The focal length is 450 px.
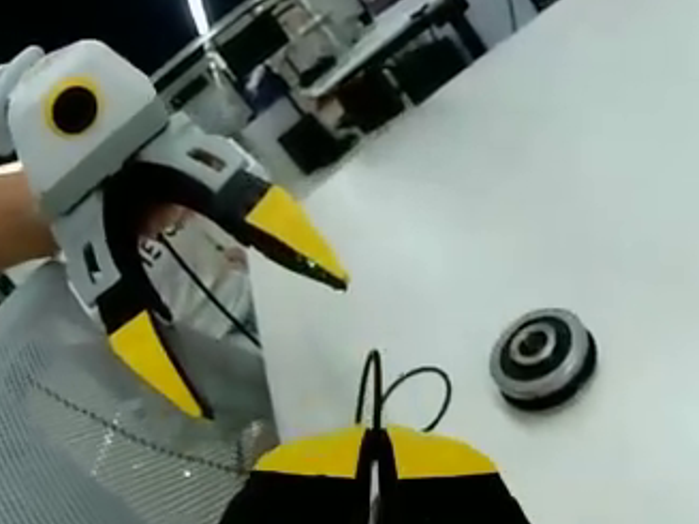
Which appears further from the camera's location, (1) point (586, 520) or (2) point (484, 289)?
(2) point (484, 289)

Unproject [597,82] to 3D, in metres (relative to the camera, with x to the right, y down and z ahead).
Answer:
(0.214, -0.150, 0.324)

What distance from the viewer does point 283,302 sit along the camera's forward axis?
396 millimetres

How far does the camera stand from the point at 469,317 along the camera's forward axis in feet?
0.766

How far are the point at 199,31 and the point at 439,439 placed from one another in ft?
15.927

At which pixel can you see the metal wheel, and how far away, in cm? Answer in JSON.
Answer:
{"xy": [541, 360], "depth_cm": 15.7}

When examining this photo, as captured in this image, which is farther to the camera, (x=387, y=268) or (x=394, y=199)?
(x=394, y=199)

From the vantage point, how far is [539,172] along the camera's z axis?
288 mm

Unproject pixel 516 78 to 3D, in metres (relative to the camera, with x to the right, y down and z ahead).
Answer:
(0.189, -0.205, 0.456)

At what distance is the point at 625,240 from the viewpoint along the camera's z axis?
19.4cm

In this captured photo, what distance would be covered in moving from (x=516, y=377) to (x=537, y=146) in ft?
0.708

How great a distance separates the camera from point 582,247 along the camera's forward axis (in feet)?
0.696

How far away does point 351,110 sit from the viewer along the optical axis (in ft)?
11.105

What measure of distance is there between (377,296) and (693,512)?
0.238 m

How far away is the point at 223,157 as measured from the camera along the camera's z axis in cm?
19.3

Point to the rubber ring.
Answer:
(415,377)

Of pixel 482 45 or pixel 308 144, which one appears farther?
pixel 308 144

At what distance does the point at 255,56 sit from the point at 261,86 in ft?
1.216

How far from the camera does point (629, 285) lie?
0.175 metres
